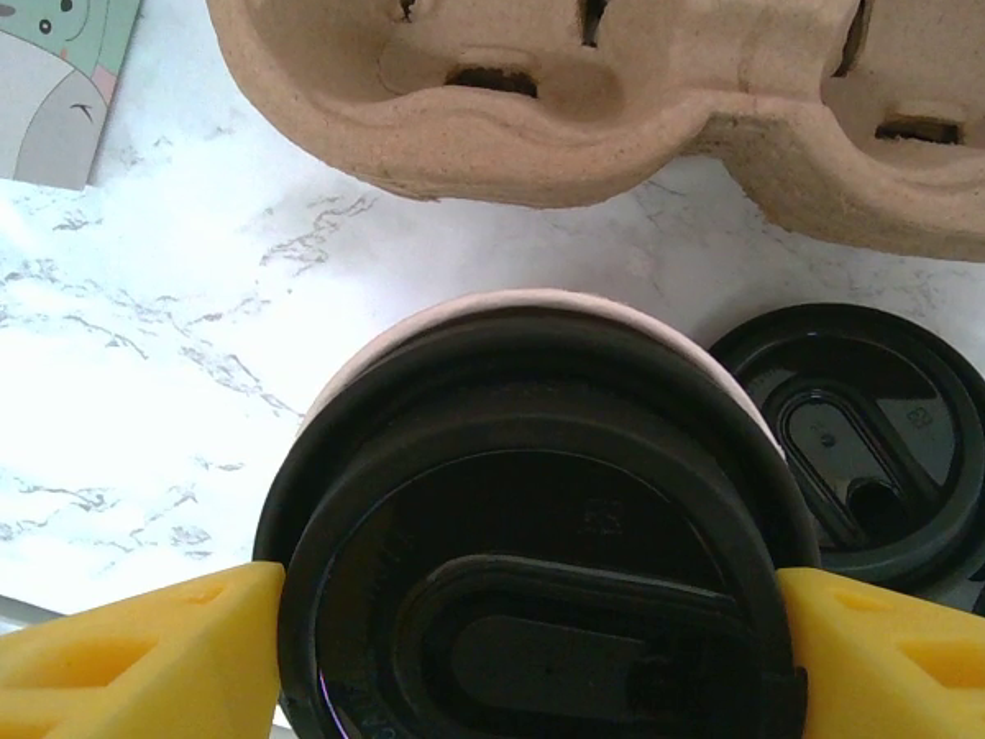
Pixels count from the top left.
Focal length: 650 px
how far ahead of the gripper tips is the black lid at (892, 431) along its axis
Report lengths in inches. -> 2.9 inches.
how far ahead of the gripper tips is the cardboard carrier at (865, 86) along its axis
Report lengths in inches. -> 4.2 inches.
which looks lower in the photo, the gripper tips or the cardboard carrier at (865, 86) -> The gripper tips.
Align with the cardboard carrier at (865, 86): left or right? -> Right.
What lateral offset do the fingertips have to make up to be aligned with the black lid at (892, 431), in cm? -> 9.5 centimetres right.
